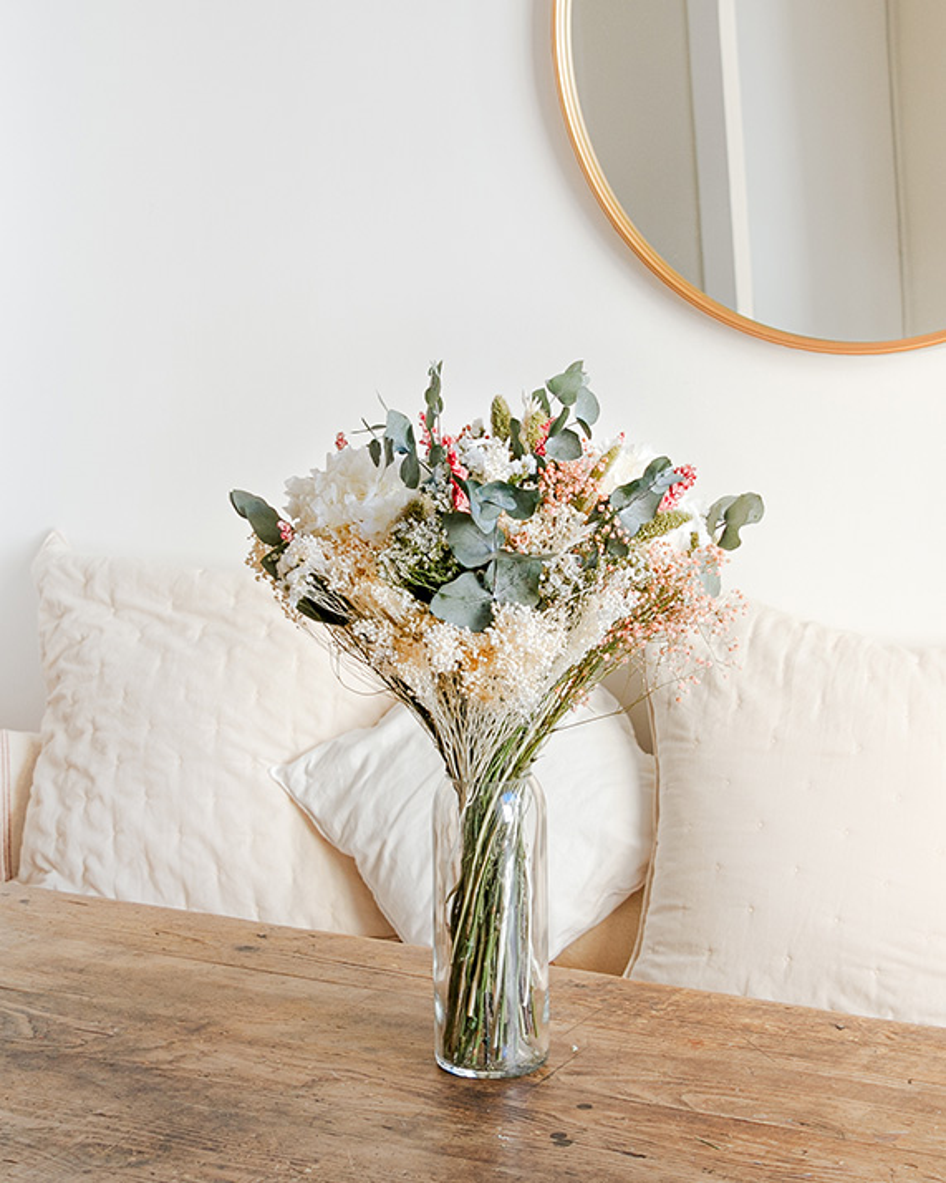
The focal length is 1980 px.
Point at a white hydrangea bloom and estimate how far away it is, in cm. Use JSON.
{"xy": [348, 496], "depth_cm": 126.3}
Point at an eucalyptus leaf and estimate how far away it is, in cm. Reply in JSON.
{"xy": [643, 494], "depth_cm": 125.6}
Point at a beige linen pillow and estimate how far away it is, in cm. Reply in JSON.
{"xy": [183, 744], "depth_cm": 215.5}
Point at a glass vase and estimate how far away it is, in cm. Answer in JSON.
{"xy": [491, 928], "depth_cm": 131.3}
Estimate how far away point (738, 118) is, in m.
2.038
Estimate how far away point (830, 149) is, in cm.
199.4
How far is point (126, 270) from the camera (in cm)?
247.9
